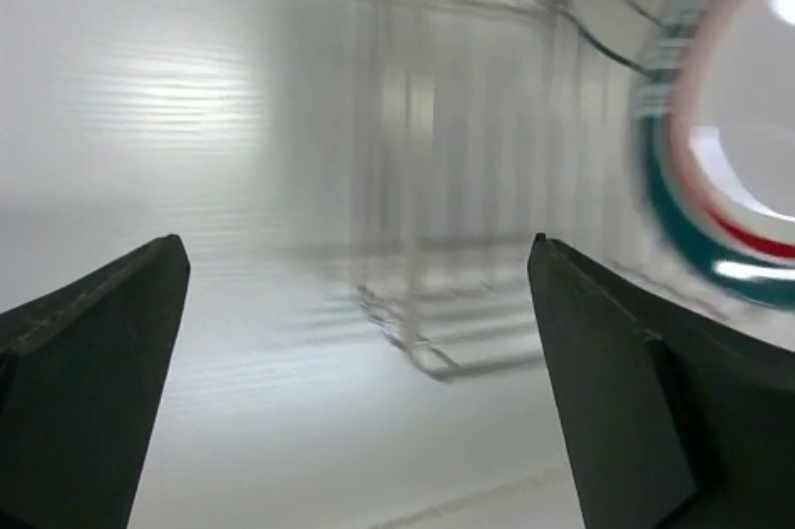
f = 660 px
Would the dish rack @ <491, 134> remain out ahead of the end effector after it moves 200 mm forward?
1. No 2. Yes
2
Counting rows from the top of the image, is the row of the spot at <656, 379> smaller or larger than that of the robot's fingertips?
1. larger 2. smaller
1
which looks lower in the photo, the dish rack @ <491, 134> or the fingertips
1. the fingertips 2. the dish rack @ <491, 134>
1
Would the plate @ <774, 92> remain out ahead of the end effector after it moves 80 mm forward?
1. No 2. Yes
2
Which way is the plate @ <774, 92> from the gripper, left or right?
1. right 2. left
1
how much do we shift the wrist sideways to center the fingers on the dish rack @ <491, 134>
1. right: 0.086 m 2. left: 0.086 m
1
